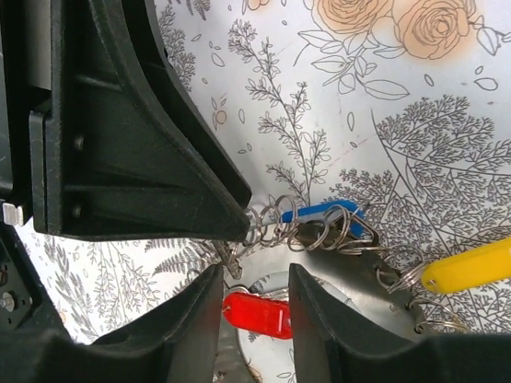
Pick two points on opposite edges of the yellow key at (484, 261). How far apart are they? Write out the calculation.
Real span ≈ 1.6 cm
Edges: (480, 246), (490, 282)
Span in the image = √((490 − 480)² + (282 − 246)²) = 37 px
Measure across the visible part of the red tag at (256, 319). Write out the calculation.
Real span ≈ 2.1 cm
Edges: (254, 332), (262, 298)
Span in the image = √((262 − 254)² + (332 − 298)²) = 35 px
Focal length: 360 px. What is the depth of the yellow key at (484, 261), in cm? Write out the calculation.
Depth = focal length × real span ÷ span in the image = 360 × 1.6 ÷ 37 = 15.6 cm
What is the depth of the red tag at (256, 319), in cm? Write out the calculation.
Depth = focal length × real span ÷ span in the image = 360 × 2.1 ÷ 35 = 21.6 cm
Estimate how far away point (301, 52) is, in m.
0.183
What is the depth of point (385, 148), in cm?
17.0
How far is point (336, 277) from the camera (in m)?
0.190
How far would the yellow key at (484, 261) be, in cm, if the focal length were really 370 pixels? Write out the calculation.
Depth = focal length × real span ÷ span in the image = 370 × 1.6 ÷ 37 = 16.0 cm
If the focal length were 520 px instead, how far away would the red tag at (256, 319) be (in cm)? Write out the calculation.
Depth = focal length × real span ÷ span in the image = 520 × 2.1 ÷ 35 = 31.2 cm
